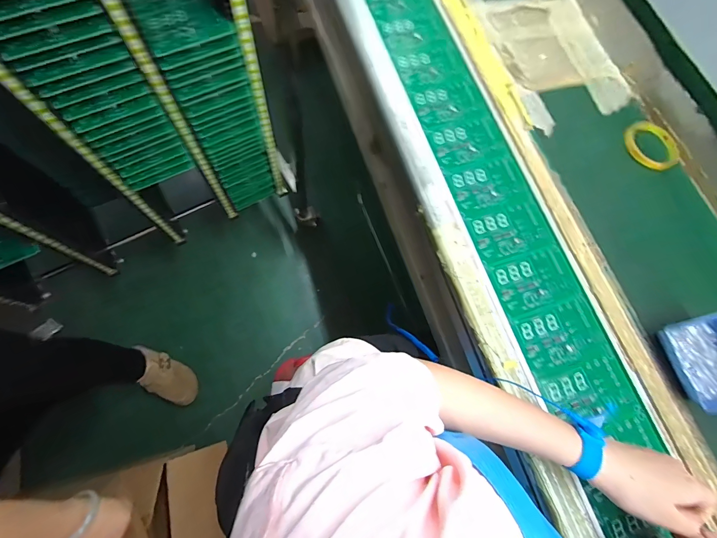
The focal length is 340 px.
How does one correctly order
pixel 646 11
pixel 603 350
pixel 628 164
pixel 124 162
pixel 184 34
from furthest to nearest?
pixel 646 11, pixel 124 162, pixel 628 164, pixel 184 34, pixel 603 350

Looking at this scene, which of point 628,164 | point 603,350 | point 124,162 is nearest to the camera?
point 603,350

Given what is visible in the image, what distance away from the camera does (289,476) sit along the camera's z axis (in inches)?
7.20

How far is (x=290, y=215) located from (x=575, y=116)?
35.68 inches

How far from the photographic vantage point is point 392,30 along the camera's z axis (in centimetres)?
57.0

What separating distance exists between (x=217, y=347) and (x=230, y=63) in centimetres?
81.5

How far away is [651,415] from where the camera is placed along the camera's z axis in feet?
1.363

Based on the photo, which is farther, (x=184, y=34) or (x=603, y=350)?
(x=184, y=34)

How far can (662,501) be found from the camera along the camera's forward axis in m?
0.310

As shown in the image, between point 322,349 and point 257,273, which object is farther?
point 257,273

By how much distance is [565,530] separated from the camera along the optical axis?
36.5 centimetres

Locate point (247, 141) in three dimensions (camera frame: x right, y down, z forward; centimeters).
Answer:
(-24.3, -28.0, 74.8)

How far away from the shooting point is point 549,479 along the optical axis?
379 millimetres

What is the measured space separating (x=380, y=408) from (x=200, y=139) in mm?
626

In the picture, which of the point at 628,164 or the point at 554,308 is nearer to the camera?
the point at 554,308

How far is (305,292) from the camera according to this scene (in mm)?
1150

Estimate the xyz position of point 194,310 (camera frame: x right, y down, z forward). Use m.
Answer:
(-0.518, 0.130, 1.075)

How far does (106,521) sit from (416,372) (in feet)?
1.746

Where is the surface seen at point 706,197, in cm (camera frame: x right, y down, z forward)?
(53.0, -10.8, 51.7)

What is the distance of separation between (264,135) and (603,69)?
25.87 inches

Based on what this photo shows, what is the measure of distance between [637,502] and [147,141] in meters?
0.823

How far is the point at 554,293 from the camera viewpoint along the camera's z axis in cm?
46.0

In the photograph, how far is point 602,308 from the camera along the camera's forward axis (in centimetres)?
45.0
